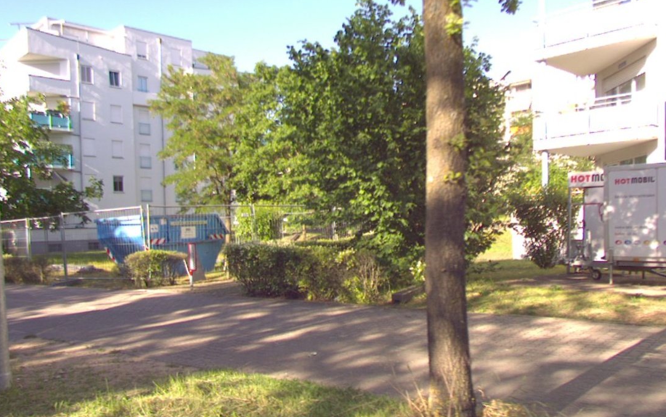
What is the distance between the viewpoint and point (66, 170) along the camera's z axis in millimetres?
46410

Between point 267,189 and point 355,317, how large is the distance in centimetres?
2395

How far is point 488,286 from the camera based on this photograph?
10.9 meters

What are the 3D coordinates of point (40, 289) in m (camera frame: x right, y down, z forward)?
(-8.15, 2.18, 16.92)

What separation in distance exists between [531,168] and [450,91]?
23.0ft

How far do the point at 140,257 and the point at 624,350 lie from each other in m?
11.1

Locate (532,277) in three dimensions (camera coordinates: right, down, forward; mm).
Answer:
(4043, 1372, 12471)

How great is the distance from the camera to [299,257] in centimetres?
1080

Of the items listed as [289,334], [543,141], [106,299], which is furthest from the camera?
[543,141]

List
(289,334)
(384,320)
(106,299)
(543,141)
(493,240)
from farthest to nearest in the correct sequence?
(543,141), (106,299), (493,240), (384,320), (289,334)

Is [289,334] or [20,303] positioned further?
[20,303]

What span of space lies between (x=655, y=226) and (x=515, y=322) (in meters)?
4.27

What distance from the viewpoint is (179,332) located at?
848cm

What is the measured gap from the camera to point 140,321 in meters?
9.76

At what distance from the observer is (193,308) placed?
10.8 metres

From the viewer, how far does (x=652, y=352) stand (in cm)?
586

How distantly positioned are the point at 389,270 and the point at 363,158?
6.41 feet

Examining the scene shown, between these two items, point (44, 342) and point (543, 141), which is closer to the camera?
point (44, 342)

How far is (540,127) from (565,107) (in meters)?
0.97

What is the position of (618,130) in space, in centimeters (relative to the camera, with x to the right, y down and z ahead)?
(923, -243, 2020)

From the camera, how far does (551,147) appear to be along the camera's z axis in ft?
63.2

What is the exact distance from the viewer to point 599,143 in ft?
60.1

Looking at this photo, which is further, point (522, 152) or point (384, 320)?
point (522, 152)
